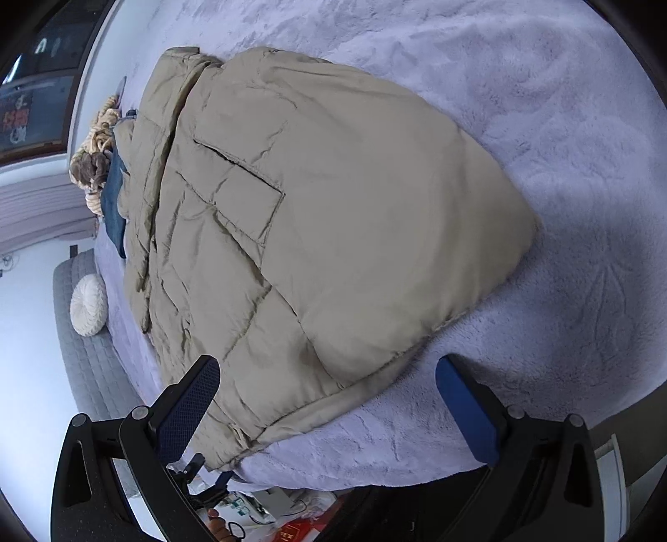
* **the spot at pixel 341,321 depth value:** 10.7cm
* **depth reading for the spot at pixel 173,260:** 21.0cm
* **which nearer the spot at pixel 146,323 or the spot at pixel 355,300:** the spot at pixel 355,300
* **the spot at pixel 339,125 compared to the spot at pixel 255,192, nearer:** the spot at pixel 339,125
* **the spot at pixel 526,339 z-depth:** 7.4cm
